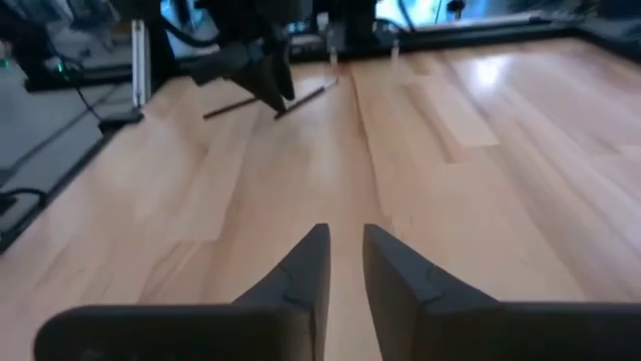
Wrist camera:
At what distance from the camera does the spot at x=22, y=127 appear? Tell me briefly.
About 49.4 cm from the camera.

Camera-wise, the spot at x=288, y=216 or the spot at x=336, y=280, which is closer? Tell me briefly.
Should be the spot at x=336, y=280.

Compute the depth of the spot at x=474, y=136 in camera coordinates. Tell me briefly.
Estimated at 34.9 cm.

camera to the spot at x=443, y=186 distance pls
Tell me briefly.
Maybe 29.3 cm.

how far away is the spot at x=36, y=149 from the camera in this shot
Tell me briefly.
Roughly 43.0 cm from the viewpoint.

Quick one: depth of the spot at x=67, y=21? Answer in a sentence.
It's about 338.7 cm away.

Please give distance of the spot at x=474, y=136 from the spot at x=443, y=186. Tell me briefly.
Looks like 9.5 cm.

